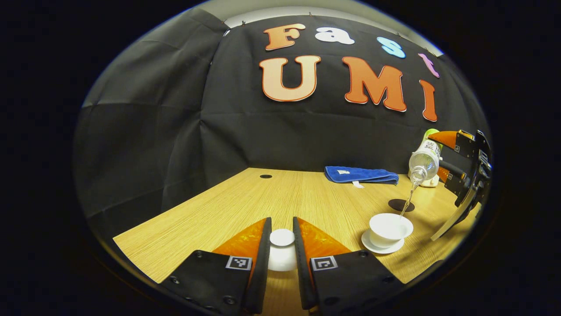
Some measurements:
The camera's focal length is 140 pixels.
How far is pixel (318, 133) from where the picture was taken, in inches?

26.3 inches

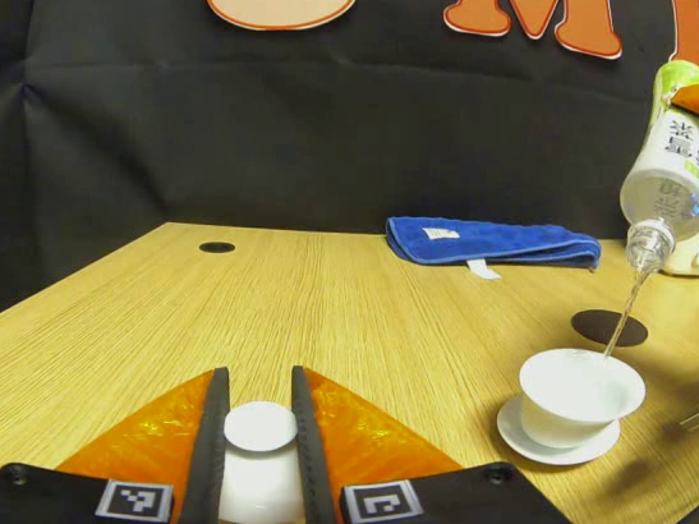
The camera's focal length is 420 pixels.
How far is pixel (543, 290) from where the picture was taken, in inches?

20.6 inches

